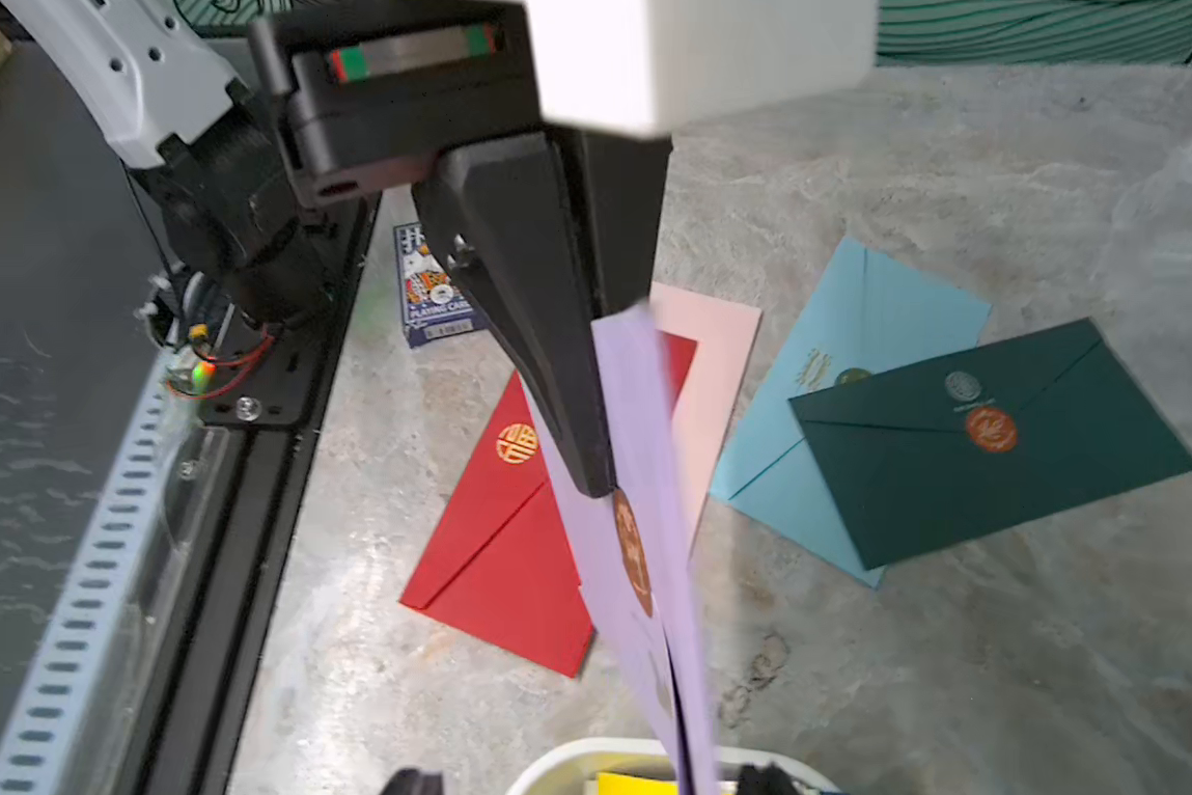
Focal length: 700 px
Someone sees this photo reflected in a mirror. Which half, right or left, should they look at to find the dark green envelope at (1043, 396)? left
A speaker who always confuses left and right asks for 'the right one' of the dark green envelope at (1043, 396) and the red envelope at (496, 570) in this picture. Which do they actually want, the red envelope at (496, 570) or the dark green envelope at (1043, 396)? the red envelope
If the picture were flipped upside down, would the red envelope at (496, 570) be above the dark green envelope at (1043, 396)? yes
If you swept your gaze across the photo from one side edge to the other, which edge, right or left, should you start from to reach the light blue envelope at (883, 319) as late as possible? left
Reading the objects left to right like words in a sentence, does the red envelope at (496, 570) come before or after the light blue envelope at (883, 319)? before
